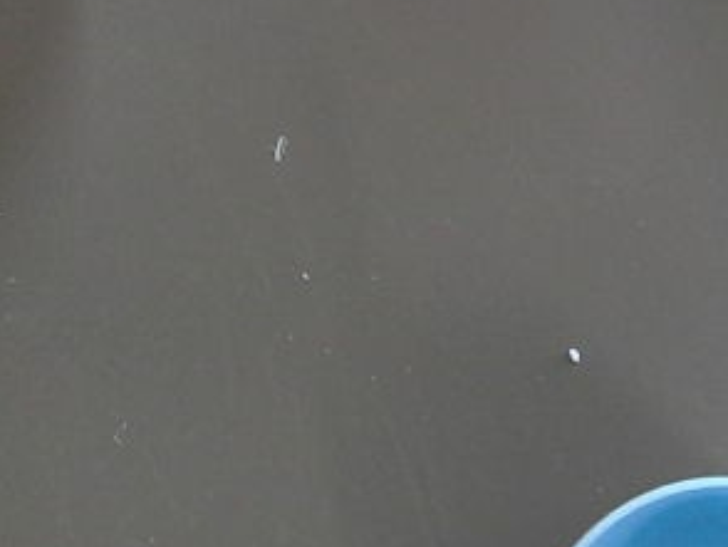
Along the viewing direction, how far away is the point at column 412, row 184?
Answer: 30.4 centimetres
How far is the point at column 617, row 258 from where the picture was taken?
Answer: 28.8 centimetres
how far is the point at column 506, row 33 from the point at column 345, row 122 in real life
Answer: 4.9 centimetres
Going by depth from the camera, is the point at column 630, row 273 the nearer one relative to the point at column 40, row 40? (yes/no)
Answer: yes
How far does the camera sit from the point at column 506, row 33?
Answer: 30.3 centimetres
How far is the point at column 115, row 409 from where the picture was taken?
Answer: 31.7 centimetres
What depth would a depth sensor at the camera report for the point at column 345, row 122?
Answer: 31.1 centimetres
